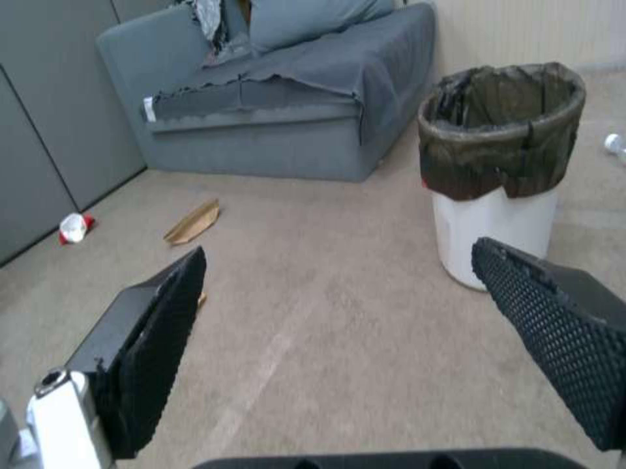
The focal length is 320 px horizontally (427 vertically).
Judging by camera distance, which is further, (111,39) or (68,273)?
(111,39)

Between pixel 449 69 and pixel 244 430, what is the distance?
143.6cm

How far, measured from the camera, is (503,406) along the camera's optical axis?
1.470 feet

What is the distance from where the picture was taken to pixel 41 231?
1.474 m

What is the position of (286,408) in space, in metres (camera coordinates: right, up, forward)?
(-0.044, -0.213, 0.538)

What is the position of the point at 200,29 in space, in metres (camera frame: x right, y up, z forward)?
(-0.632, 0.889, 1.798)

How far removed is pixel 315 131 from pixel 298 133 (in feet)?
0.228

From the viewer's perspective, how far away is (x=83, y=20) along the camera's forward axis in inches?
59.37

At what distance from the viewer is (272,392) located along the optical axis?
0.559m

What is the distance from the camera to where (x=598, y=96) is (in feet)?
3.360

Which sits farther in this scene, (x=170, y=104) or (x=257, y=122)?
(x=170, y=104)

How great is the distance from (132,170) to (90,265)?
2.518 feet

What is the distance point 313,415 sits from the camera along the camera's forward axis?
0.521 metres

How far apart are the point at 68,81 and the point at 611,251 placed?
200.6cm

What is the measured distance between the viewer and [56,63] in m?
1.449

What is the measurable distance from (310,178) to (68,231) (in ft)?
3.399

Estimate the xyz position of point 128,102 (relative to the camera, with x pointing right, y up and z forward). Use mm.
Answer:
(-923, 515, 1594)

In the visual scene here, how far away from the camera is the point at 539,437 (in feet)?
1.347

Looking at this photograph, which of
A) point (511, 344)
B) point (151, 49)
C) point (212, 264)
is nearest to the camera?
point (511, 344)

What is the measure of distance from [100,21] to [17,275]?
3.186ft

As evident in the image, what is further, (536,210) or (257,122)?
(257,122)

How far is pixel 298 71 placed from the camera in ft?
3.185

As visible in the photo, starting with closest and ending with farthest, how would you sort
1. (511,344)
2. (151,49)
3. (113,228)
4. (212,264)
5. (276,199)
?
1. (511,344)
2. (212,264)
3. (276,199)
4. (113,228)
5. (151,49)
